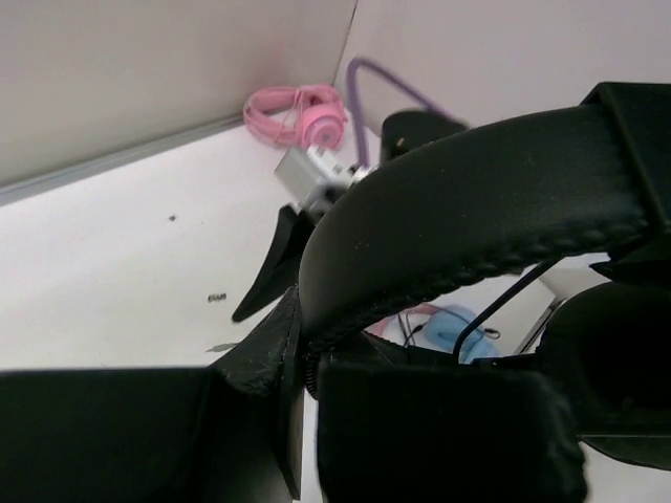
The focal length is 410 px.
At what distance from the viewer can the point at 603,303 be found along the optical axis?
16.6cm

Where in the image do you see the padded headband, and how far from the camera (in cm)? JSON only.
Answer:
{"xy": [473, 209], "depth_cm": 6.6}

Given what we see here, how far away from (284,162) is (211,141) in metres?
0.608

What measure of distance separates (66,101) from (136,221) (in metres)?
0.208

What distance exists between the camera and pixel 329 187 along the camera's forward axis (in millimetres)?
262

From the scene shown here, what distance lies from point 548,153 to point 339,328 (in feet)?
0.163

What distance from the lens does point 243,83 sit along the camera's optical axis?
33.43 inches

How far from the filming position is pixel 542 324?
78.5 centimetres

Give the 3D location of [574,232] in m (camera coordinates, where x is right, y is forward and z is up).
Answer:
(0.035, 0.060, 0.003)

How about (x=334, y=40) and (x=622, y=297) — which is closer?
(x=622, y=297)

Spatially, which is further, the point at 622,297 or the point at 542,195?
the point at 622,297

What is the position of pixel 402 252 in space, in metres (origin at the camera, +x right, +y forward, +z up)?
(0.012, 0.072, 0.001)

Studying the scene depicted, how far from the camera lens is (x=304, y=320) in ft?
0.317

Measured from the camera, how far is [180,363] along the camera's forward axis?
561mm

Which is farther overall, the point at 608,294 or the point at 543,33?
the point at 543,33

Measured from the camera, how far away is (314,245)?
96mm

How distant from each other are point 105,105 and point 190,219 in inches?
9.10

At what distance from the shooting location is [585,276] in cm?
79.6
